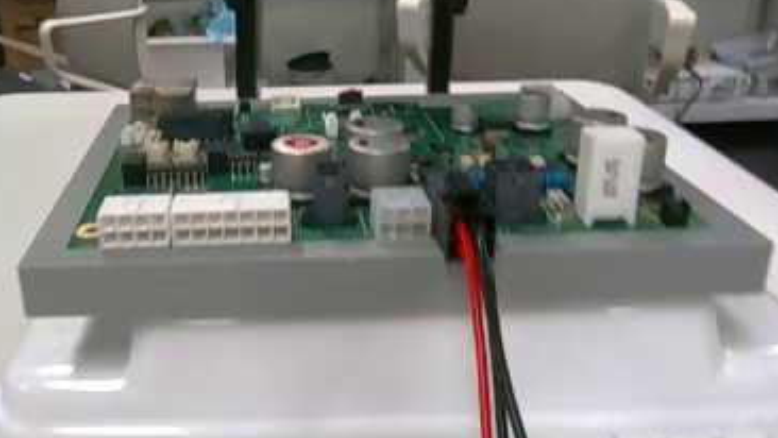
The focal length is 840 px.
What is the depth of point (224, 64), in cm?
267.5
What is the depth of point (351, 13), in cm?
294.2
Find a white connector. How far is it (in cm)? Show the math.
Pixel: (387, 211)
Endpoints: (370, 214), (430, 214)
Span in pixels = 430 - 370 = 60 px
Actual span: about 1.7 cm
Distance = focal length * actual span / span in pixels = 840 * 1.7 / 60 = 23.8 cm
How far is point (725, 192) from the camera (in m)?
0.66
